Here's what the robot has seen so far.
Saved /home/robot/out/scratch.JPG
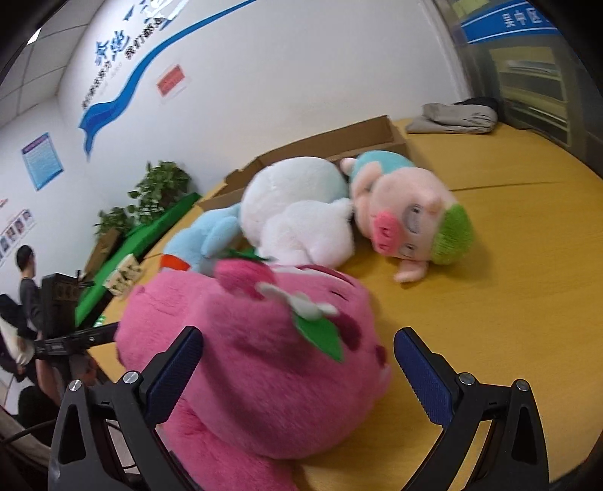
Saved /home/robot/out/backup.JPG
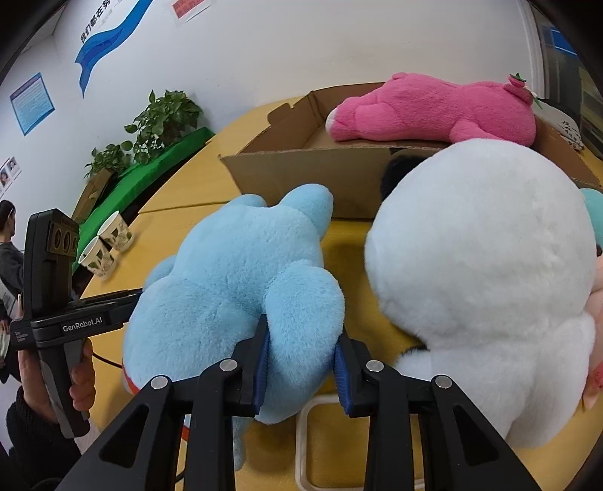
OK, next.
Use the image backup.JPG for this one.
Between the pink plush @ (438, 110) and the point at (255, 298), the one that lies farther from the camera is the pink plush @ (438, 110).
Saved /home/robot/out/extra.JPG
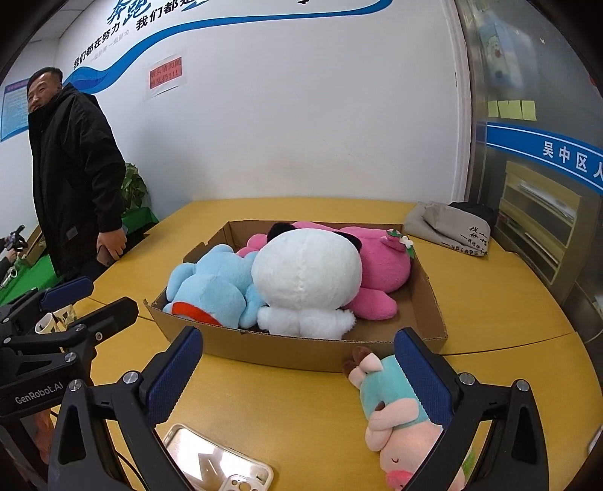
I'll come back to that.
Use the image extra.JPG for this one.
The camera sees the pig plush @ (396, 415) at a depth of 6.7 inches.
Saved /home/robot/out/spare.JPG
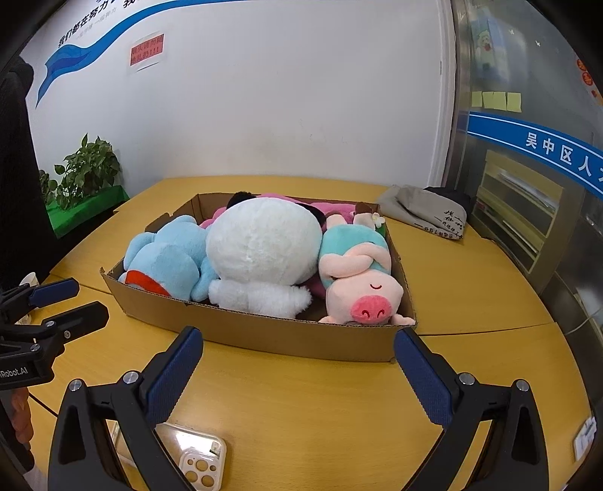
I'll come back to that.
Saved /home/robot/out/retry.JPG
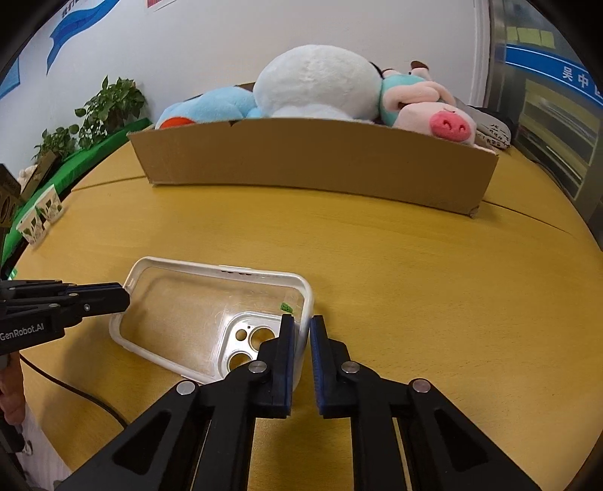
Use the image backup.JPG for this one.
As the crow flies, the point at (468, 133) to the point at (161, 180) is 46.6 inches.
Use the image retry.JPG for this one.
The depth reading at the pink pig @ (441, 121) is 5.9 inches.
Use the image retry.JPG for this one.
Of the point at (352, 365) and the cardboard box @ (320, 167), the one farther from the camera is the cardboard box @ (320, 167).
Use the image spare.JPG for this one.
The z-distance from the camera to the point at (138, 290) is 9.8 inches.
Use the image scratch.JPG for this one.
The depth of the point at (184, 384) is 3.2 inches.
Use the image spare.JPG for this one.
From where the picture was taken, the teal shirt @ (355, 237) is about 11.6 inches away.
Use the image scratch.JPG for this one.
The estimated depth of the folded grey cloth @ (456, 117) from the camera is 19.6 inches.
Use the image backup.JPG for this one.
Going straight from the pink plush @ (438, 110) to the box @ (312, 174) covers 8.7 inches.
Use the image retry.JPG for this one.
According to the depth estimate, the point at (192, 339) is 5.4 inches from the camera.
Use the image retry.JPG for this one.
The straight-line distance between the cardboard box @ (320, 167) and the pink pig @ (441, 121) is 5.0 inches.
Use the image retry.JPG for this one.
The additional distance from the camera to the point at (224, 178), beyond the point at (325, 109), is 1.8 inches.
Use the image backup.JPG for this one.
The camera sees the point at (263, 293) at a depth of 4.5 inches.
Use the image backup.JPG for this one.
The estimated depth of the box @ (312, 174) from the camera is 8.0 inches.
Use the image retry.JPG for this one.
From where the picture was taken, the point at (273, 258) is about 7.1 inches away.
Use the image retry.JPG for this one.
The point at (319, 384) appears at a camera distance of 2.9 inches.
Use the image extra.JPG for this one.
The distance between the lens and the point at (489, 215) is 25.7 inches.
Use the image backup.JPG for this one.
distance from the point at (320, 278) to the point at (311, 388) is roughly 2.0 inches
